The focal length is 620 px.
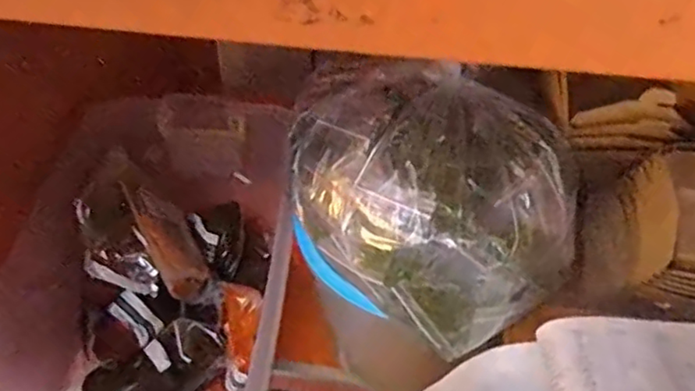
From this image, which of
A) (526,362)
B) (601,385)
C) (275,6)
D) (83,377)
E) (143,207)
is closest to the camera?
(275,6)

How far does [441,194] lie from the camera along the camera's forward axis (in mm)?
502

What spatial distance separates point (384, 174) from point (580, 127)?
0.18 metres

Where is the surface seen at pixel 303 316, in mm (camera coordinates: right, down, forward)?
(-60, 159, 834)

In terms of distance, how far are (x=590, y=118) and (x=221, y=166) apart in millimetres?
488

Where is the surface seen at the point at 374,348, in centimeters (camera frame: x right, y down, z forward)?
(3.1, 17.8, 74.2)

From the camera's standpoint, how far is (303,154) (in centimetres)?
57.0

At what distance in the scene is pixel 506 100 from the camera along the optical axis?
56.5 cm

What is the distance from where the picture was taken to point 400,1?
20.5 cm

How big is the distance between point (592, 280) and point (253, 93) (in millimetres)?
464

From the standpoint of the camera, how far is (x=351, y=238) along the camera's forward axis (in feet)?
1.74

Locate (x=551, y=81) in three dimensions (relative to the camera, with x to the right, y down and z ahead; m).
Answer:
(0.178, -0.100, 0.550)

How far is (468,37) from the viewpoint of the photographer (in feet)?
0.70

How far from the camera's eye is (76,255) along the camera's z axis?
0.75 meters

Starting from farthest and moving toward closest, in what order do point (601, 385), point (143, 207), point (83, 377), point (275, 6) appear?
point (143, 207) → point (83, 377) → point (601, 385) → point (275, 6)

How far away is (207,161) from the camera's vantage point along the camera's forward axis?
82.7 cm

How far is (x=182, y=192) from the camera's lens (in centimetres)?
83.0

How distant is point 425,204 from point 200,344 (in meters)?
0.34

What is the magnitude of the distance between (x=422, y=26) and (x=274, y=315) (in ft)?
1.45

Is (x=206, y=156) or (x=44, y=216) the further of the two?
(x=206, y=156)

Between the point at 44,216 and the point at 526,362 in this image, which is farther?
the point at 44,216

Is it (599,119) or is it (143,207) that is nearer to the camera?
(599,119)

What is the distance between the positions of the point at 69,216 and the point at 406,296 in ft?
1.38
